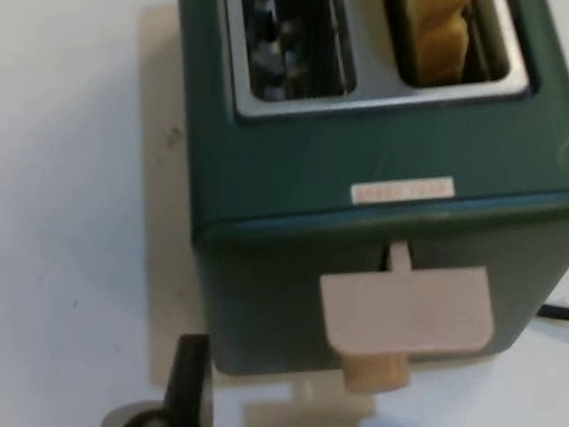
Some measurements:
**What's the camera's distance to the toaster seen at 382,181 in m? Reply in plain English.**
Estimated at 0.265 metres.

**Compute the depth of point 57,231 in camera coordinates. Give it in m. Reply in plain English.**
It's 0.444 metres away.

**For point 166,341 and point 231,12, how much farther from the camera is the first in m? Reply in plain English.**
My estimate is 0.119 metres.

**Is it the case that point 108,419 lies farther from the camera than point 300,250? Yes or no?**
yes

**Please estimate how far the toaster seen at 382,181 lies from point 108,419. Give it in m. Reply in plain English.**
Best guess: 0.207 metres.

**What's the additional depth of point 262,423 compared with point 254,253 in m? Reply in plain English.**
0.136 metres, approximately.

